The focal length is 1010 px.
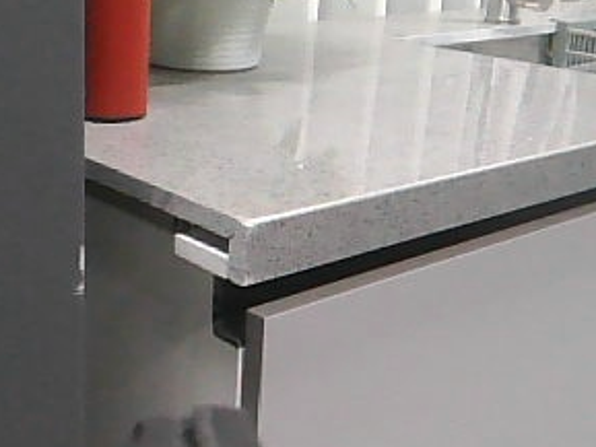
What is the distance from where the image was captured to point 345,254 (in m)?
0.711

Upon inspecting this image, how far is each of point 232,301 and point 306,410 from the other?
0.327ft

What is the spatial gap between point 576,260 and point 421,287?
0.747ft

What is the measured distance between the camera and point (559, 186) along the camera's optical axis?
0.905 meters

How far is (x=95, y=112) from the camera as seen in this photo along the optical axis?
0.859 m

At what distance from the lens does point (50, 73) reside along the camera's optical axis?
45.1 centimetres

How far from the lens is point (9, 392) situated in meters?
0.479

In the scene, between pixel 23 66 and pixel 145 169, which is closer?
pixel 23 66

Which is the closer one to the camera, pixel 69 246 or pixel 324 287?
pixel 69 246

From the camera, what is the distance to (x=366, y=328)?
748 millimetres

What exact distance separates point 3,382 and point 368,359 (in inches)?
13.54

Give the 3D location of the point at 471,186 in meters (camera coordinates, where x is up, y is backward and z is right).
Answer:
(0.029, -0.802, 0.132)

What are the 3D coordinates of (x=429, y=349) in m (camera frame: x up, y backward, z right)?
(-0.098, -0.814, 0.102)

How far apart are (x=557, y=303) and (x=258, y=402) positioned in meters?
0.372

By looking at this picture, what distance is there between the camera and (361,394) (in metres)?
0.765

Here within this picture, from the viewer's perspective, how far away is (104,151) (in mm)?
761

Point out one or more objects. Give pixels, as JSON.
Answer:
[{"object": "speckled grey countertop", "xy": [434, 151]}]
